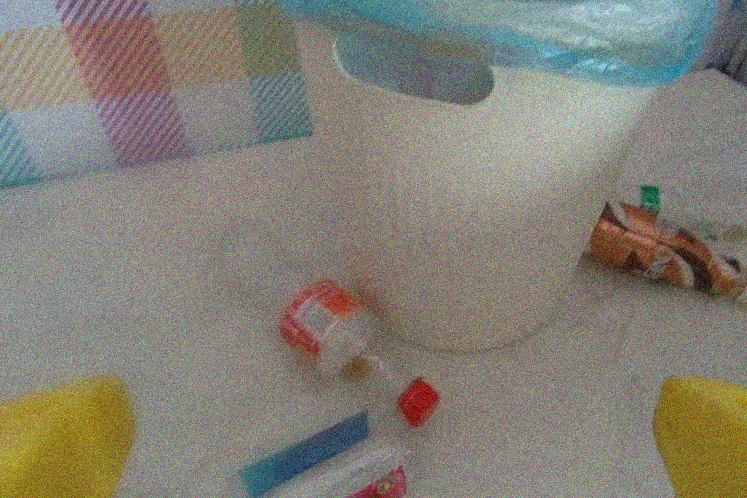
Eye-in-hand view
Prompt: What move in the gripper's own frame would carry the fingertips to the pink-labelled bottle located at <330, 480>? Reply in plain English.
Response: It needs 3.7 cm left, 22.0 cm down and 14.7 cm forward.

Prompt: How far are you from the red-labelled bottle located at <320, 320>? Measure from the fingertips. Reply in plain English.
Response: Estimated at 30.6 cm.

